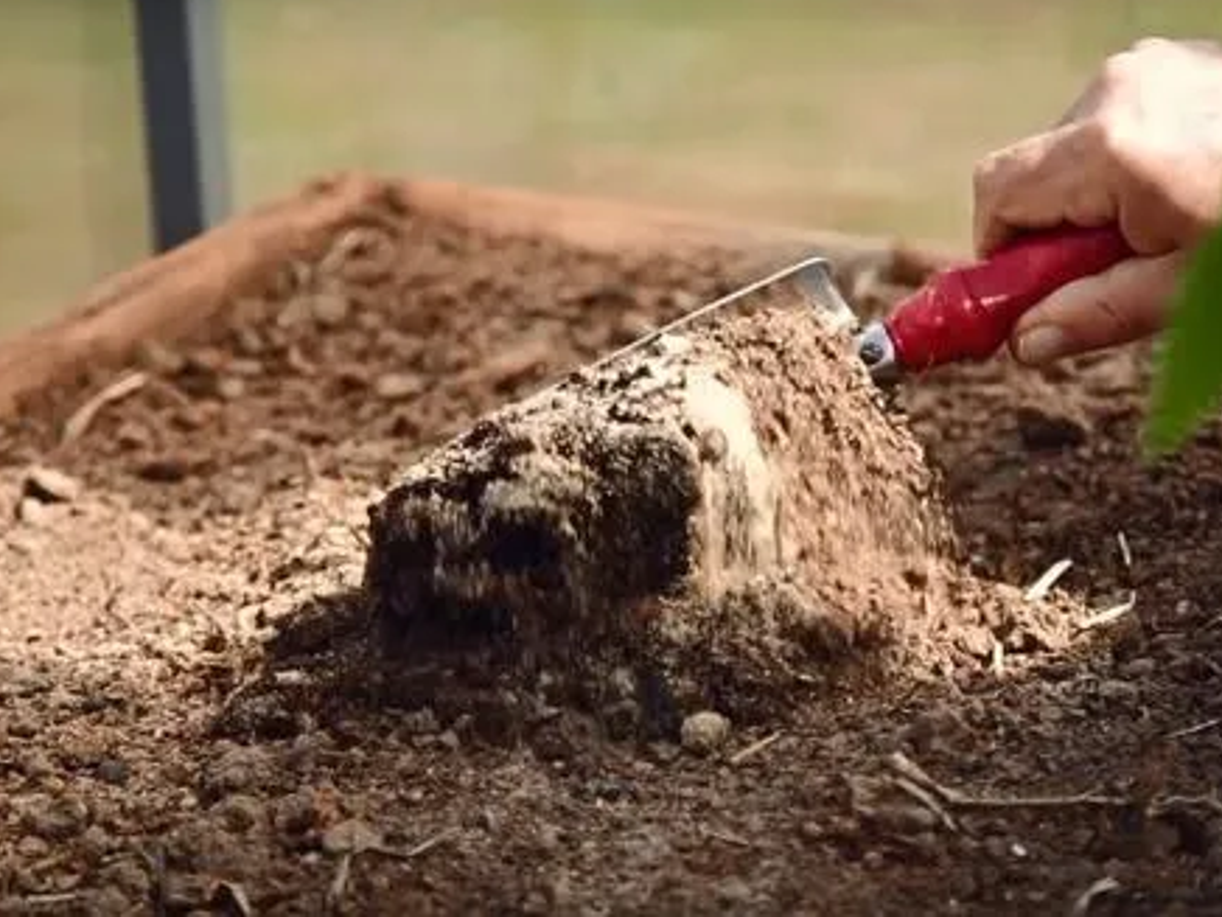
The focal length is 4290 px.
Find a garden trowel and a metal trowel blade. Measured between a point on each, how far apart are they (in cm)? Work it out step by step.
Garden trowel: at (943, 301), depth ~ 130.9 cm
Metal trowel blade: at (797, 276), depth ~ 136.4 cm
Gap across the image ~ 4.4 cm
Depth gap = 136.4 - 130.9 = 5.5 cm
Straight-line distance = sqrt(gap across the image**2 + depth gap**2) = sqrt(4.4**2 + 5.5**2) = 7.0 cm
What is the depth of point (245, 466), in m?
1.521
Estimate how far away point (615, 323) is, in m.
1.621
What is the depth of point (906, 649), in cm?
128.4
